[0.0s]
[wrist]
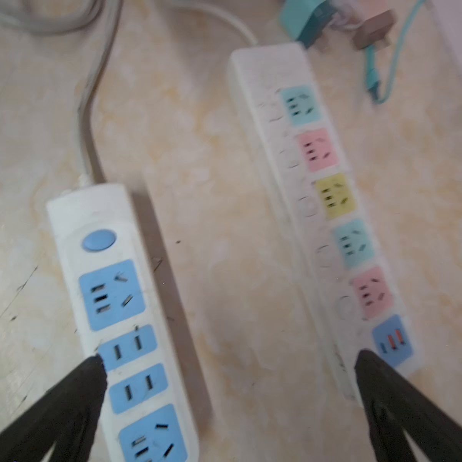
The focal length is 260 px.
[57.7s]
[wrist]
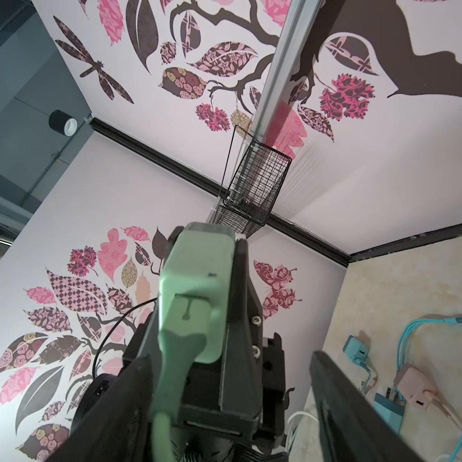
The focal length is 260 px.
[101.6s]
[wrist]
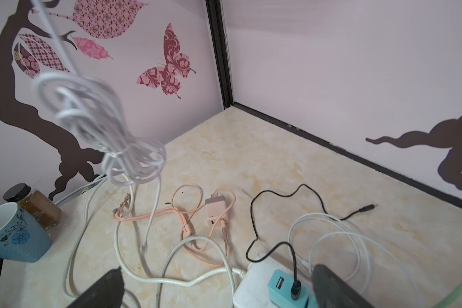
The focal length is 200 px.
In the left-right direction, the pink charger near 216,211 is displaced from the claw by 3 mm to the right.
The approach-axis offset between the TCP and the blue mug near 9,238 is 195 mm.
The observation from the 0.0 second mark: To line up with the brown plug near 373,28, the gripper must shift right.
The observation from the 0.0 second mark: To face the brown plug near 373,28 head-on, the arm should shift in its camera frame up.
